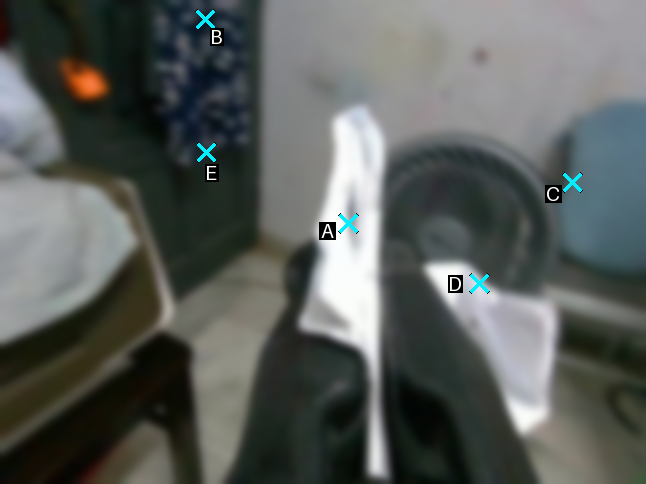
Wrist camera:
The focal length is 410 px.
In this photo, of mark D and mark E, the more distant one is mark E.
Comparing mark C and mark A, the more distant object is mark C.
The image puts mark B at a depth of 104.8 centimeters.
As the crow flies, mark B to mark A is 116.4 centimeters.
